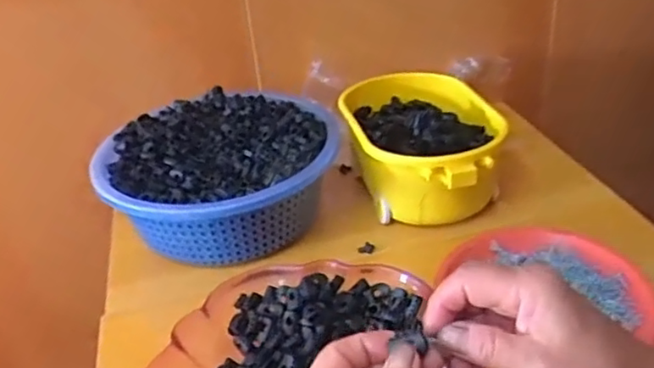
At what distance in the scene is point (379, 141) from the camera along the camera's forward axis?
0.71m

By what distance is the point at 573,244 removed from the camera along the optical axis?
0.63 metres

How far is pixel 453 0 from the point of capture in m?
1.21

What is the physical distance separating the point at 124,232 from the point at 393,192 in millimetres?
300

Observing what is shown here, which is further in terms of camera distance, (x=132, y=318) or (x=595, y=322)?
(x=132, y=318)

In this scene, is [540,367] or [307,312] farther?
[307,312]

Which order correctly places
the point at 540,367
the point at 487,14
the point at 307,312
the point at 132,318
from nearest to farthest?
the point at 540,367
the point at 307,312
the point at 132,318
the point at 487,14

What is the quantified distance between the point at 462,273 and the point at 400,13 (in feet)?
3.10

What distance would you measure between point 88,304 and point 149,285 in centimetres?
32.1

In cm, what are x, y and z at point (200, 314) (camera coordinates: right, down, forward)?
(-11.1, 11.4, 55.5)

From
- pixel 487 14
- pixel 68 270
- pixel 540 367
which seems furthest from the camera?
pixel 487 14

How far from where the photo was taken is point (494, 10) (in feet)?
4.19

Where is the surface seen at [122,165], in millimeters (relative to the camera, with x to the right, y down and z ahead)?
(-234, -21, 724)

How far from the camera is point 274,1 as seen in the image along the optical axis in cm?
104.6

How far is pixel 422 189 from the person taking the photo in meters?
0.66

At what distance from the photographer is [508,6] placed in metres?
1.27

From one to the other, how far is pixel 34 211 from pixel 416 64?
84.6 cm

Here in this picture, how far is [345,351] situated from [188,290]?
363 millimetres

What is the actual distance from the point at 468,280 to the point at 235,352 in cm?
28.8

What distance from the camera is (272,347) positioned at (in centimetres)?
54.5

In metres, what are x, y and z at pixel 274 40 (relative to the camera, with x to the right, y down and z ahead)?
(-0.097, -0.264, 1.164)

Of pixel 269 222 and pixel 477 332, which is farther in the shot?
pixel 269 222

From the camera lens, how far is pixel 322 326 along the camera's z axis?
54.4 cm
